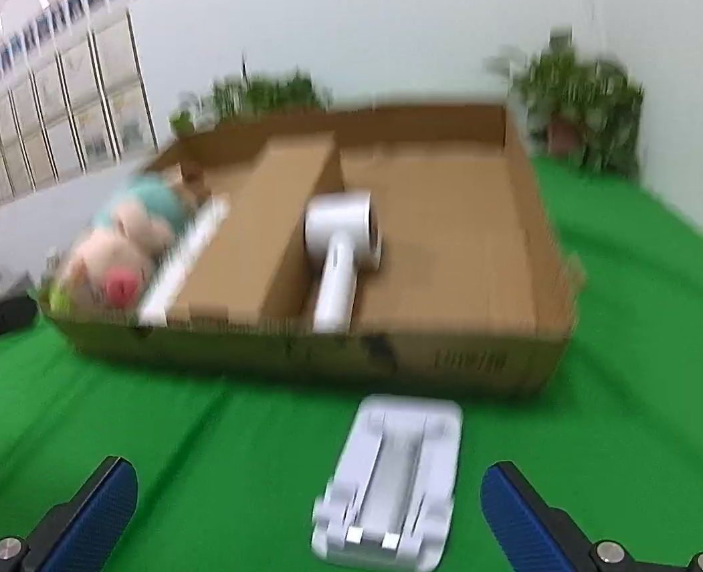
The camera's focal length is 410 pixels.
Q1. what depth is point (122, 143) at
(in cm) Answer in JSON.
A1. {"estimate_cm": 158.3}

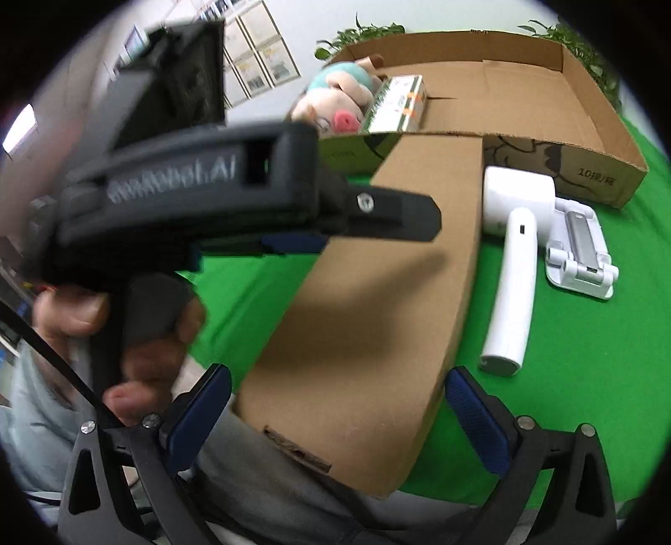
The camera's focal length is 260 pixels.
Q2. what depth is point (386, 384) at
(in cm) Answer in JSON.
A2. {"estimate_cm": 9.0}

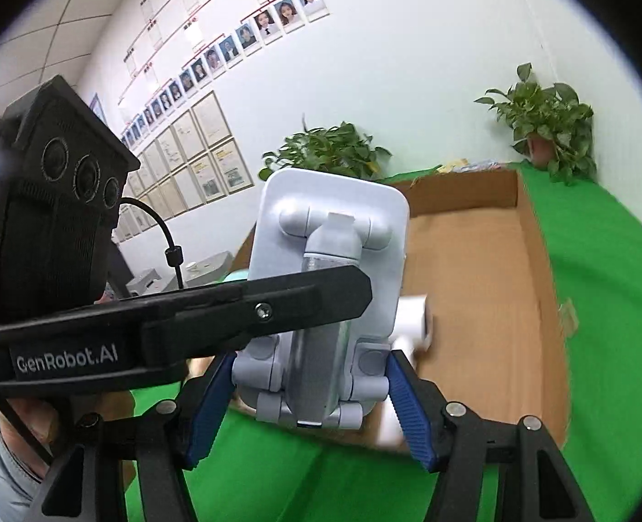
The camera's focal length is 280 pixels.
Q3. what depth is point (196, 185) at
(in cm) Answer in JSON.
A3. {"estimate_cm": 186.0}

